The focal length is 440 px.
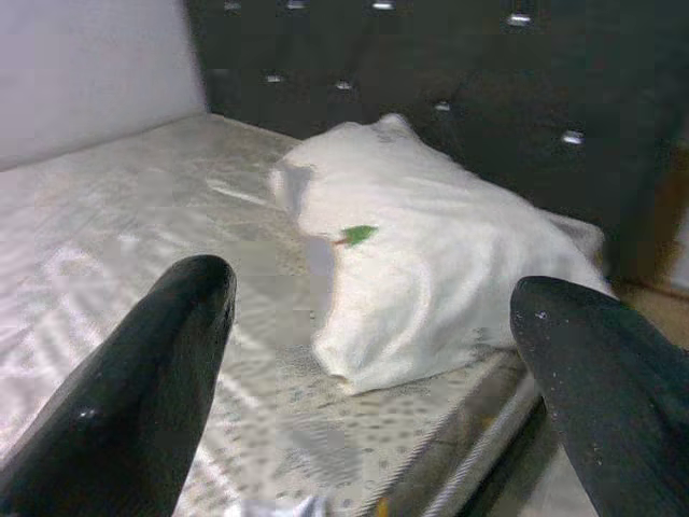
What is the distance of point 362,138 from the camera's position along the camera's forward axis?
0.79m

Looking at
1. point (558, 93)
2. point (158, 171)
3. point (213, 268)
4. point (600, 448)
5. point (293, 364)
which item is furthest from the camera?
point (158, 171)

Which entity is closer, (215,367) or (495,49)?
(215,367)

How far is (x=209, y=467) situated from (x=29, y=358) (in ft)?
1.11

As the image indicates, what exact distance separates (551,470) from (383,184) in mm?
665

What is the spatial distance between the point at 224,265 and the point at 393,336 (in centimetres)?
44.3

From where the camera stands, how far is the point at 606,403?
0.07m

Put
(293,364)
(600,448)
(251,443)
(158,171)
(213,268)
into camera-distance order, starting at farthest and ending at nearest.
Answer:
1. (158,171)
2. (293,364)
3. (251,443)
4. (213,268)
5. (600,448)

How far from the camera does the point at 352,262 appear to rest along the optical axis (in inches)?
22.13

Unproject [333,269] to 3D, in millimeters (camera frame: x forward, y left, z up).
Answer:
(581, 19, -13)

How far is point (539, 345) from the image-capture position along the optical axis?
9.3cm

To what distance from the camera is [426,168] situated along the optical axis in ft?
2.19

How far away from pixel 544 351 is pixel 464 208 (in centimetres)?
51.3

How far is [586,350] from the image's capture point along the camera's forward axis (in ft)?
0.25

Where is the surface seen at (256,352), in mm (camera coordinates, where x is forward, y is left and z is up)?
(594, 123, -125)

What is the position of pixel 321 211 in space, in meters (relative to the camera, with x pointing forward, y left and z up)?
(0.659, 0.039, 0.073)

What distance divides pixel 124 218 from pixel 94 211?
0.09 meters

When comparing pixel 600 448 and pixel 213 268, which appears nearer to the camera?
pixel 600 448

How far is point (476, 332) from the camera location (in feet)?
1.78

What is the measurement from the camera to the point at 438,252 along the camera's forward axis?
541 mm

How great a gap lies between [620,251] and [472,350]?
1.510 feet

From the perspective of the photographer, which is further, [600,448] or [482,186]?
[482,186]

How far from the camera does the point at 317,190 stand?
27.57 inches
